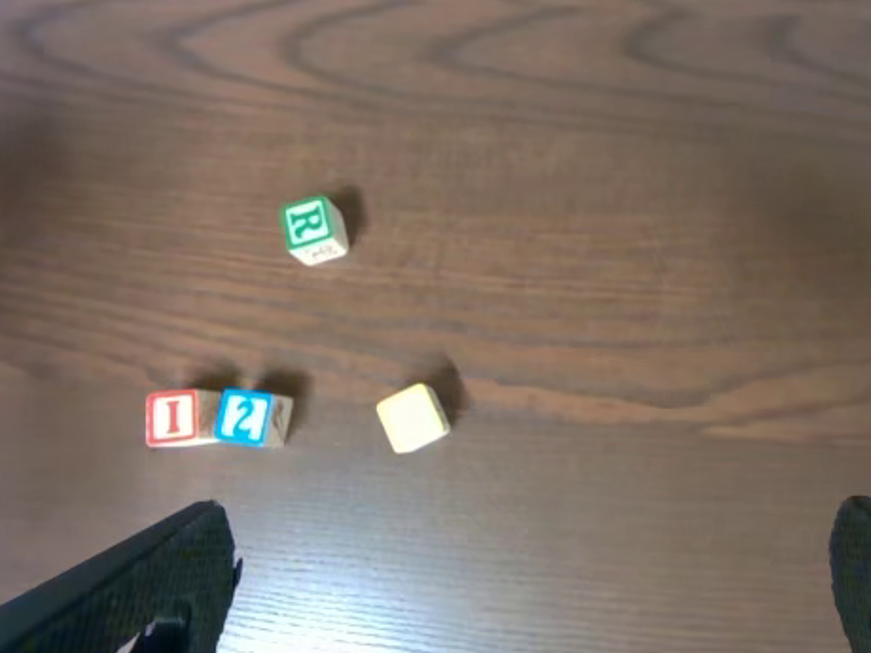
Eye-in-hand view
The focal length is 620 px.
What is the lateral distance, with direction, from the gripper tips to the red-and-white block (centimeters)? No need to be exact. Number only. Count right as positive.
-20
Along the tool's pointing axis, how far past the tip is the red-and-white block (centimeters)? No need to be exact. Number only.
23
